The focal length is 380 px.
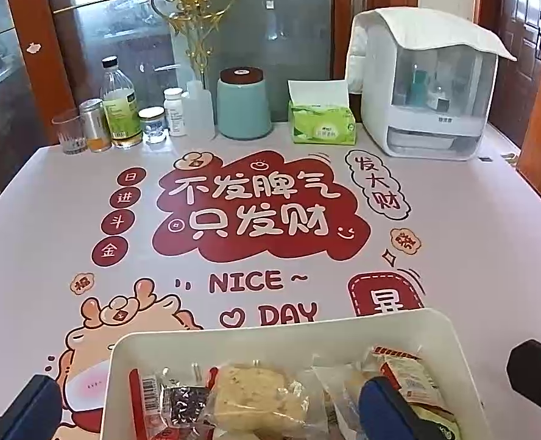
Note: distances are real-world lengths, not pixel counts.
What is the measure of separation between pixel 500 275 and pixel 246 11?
2.211ft

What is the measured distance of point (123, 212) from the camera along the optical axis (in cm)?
57.0

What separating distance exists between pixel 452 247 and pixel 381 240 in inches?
4.73

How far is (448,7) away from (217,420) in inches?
35.54

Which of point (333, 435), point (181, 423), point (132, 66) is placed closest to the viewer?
point (333, 435)

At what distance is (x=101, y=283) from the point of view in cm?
45.3

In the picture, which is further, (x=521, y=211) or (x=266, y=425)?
(x=521, y=211)

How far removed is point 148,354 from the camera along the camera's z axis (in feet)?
1.03

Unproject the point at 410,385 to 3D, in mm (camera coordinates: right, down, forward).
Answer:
(128, 137, 289)

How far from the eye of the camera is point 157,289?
0.45m

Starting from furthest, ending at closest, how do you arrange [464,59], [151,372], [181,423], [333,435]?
1. [464,59]
2. [151,372]
3. [181,423]
4. [333,435]

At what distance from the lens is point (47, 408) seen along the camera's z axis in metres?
0.08

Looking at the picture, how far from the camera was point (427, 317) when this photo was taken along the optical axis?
331 mm

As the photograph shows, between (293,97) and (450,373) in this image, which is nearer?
(450,373)

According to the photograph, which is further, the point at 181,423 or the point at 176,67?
the point at 176,67

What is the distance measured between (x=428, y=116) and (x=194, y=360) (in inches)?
23.41

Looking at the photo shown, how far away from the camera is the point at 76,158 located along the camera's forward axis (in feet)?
2.36

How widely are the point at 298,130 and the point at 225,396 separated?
55.2cm

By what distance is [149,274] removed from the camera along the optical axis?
18.37 inches

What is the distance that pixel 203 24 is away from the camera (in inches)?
27.74

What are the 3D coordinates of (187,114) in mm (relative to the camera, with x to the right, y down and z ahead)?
(-161, -217, 726)

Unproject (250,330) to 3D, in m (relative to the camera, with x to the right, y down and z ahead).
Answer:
(-0.016, 0.095, 0.312)

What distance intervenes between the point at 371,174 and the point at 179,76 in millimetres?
455
